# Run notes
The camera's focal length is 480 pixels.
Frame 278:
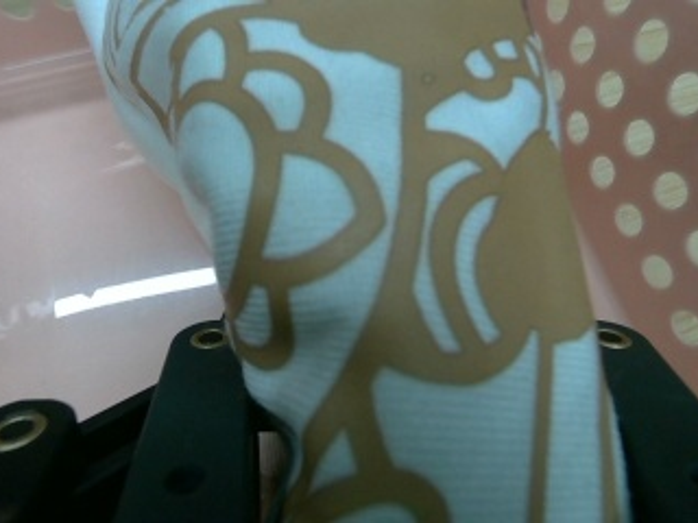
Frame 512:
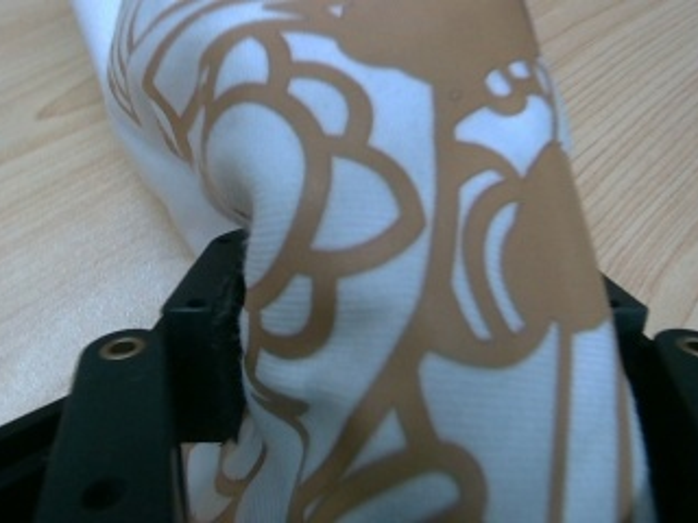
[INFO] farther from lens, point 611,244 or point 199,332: point 611,244
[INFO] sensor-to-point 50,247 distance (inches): 5.0
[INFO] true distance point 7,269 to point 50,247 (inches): 0.5
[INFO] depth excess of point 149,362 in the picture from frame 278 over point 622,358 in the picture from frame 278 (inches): 1.9
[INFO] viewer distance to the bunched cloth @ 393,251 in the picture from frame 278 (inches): 2.2
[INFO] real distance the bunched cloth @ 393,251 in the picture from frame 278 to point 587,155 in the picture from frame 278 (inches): 4.1
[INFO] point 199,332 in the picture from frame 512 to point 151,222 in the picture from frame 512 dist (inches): 2.9
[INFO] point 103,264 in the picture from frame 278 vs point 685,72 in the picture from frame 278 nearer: point 685,72 in the picture from frame 278
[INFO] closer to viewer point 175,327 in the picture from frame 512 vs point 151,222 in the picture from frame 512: point 175,327 in the picture from frame 512
